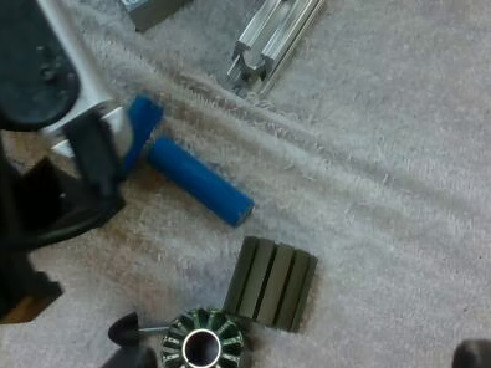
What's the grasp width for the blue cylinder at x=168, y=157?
1.7cm

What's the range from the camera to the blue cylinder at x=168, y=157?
42.0cm

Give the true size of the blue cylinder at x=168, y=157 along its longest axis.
6.8cm

